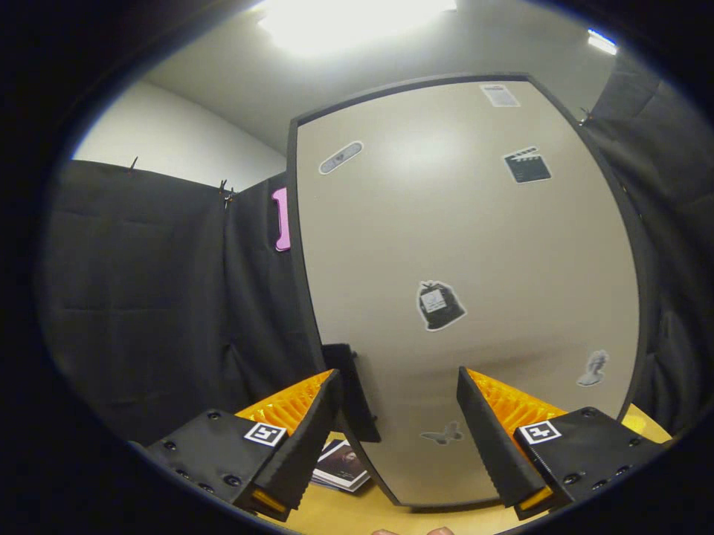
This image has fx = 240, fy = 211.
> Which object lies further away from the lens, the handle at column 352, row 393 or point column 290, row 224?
point column 290, row 224
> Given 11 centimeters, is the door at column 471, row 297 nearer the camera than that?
Nope
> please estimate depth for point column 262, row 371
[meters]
0.81
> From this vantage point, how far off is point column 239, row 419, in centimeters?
8
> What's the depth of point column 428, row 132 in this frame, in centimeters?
22
